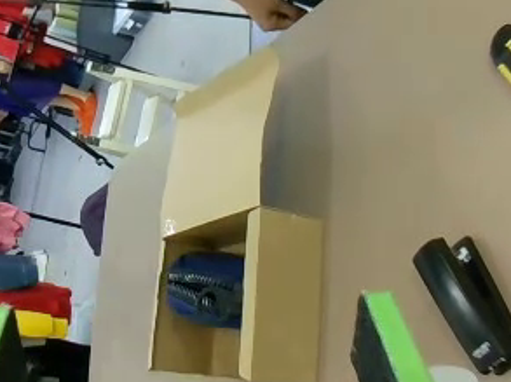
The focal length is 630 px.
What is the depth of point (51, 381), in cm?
213.8
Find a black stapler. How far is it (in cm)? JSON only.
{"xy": [457, 276], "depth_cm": 44.4}
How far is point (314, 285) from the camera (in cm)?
64.4
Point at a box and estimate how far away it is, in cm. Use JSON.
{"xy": [213, 210], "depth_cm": 73.3}
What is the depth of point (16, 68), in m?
4.63
